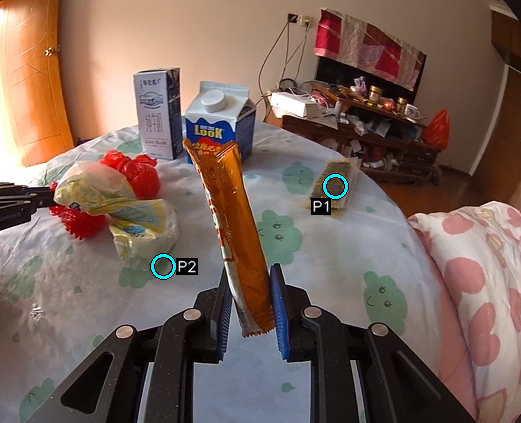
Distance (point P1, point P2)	20.7 cm
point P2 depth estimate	17.2 cm
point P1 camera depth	25.7 cm
